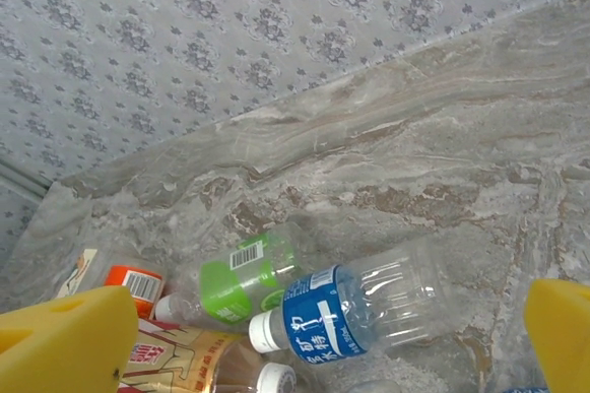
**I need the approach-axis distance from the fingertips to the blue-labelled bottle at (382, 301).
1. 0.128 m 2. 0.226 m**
1.

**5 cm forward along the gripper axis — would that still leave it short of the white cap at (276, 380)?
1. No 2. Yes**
2.

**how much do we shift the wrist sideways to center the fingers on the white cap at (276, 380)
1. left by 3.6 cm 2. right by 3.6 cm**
1.

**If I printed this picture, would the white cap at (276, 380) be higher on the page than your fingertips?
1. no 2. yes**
1.

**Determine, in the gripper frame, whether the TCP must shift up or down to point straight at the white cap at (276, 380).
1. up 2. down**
2.

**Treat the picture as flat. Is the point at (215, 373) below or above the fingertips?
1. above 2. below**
2.

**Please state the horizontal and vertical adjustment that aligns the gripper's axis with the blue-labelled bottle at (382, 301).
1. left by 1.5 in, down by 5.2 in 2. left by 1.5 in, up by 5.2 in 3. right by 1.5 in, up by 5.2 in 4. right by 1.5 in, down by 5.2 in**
4.

